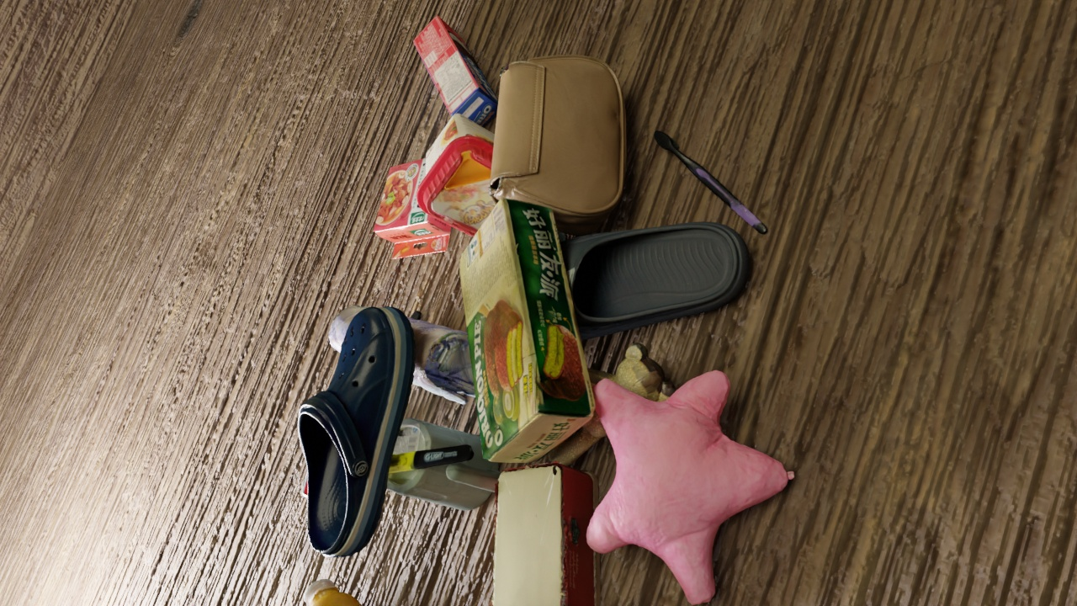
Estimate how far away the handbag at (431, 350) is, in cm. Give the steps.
Edge pixels: (328, 328), (474, 387)
True span across the line of sight ≈ 17.9 cm
Span in the image = sqrt((474 - 328)^2 + (387 - 328)^2) = 157 px
Focal length ≈ 770 px
Depth = focal length * true span / span in the image = 770 * 17.9 / 157 = 87.8 cm
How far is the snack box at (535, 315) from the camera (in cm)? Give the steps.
Edge pixels: (503, 199), (536, 460)
True span across the line of sight ≈ 25.8 cm
Span in the image = sqrt((536 - 503)^2 + (460 - 199)^2) = 263 px
Depth = focal length * true span / span in the image = 770 * 25.8 / 263 = 75.5 cm
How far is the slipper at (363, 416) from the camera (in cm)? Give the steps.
Edge pixels: (379, 307), (320, 553)
True span across the line of sight ≈ 25.2 cm
Span in the image = sqrt((379 - 320)^2 + (553 - 307)^2) = 253 px
Depth = focal length * true span / span in the image = 770 * 25.2 / 253 = 76.7 cm
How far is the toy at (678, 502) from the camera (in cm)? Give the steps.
Edge pixels: (703, 373), (701, 604)
True span across the line of sight ≈ 19.7 cm
Span in the image = sqrt((703 - 701)^2 + (604 - 373)^2) = 231 px
Depth = focal length * true span / span in the image = 770 * 19.7 / 231 = 65.7 cm
